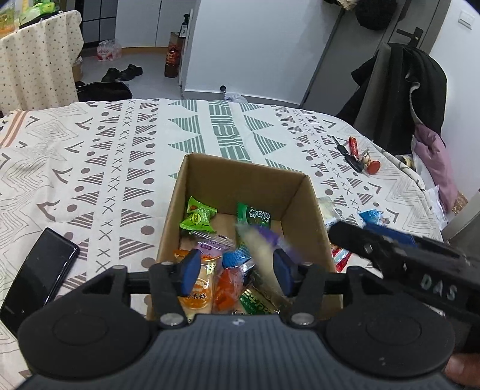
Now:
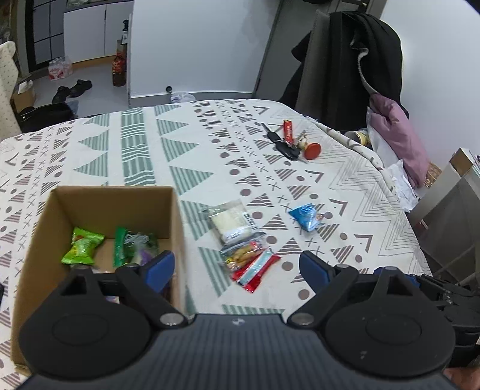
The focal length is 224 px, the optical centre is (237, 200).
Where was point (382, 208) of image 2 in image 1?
[423, 222]
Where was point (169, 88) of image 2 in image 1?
[224, 87]
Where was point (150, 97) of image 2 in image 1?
[203, 93]
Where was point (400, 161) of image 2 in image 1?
[437, 187]
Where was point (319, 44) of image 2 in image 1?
[381, 73]
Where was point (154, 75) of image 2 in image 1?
[210, 73]
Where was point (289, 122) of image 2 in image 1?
[354, 139]
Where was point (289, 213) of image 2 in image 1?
[359, 214]
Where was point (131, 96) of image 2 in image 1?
[185, 89]
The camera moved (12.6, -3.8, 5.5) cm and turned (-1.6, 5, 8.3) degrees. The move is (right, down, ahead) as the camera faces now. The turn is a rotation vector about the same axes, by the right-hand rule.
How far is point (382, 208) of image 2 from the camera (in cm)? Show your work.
Same point in image 1: (423, 222)
Lens distortion: too large to triangulate
Estimated depth ~ 39.4 cm
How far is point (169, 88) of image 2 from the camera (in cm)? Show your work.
Same point in image 1: (224, 87)
Lens distortion: too large to triangulate
Estimated depth ~ 134.5 cm
